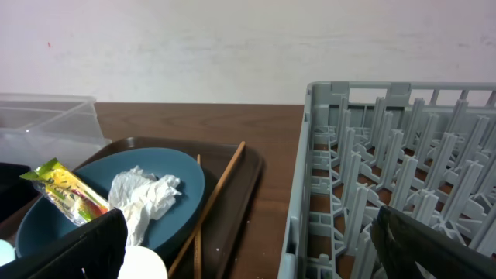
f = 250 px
The distance from the camera to the light blue bowl located at (45,225) comes out to 28 centimeters.
The distance from the camera to the brown plastic serving tray located at (222,223) comes out to 31 centimeters.
The horizontal offset in the image from the tool tip to the brown plastic serving tray located at (222,223) is 3 centimeters left.
Laterally, the light blue bowl located at (45,225) lies away from the gripper tips by 23 centimeters left.
